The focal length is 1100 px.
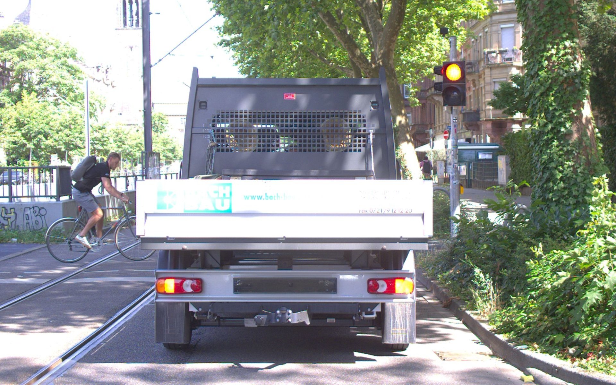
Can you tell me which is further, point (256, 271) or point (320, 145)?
point (320, 145)

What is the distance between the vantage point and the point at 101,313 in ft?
37.1

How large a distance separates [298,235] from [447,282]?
5.64 metres

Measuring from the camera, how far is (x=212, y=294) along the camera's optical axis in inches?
322

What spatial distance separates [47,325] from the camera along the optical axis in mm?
10441

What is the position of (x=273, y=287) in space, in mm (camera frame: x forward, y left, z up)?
(8171, 243, -733)

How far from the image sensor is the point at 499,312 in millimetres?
10153

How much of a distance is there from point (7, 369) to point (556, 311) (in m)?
4.16

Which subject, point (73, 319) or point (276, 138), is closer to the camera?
point (276, 138)

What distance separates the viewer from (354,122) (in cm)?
1009

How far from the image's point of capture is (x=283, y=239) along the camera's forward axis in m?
7.69

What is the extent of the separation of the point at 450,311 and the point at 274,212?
4.24m

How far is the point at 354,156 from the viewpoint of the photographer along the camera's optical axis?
10.1 meters

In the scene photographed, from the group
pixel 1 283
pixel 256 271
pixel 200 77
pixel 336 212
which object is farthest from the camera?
pixel 1 283

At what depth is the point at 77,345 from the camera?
368 inches

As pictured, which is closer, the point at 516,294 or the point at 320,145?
the point at 320,145

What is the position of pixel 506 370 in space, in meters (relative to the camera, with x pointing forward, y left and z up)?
(8.20, -1.49, -1.35)

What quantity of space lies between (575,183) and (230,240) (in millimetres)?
6040

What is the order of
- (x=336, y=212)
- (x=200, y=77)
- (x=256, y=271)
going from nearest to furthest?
(x=336, y=212) < (x=256, y=271) < (x=200, y=77)

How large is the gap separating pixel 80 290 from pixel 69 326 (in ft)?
9.93

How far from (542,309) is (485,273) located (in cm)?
130

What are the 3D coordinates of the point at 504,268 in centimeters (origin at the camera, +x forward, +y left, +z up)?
(1165, -210, -84)

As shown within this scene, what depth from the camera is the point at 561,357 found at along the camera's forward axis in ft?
26.2
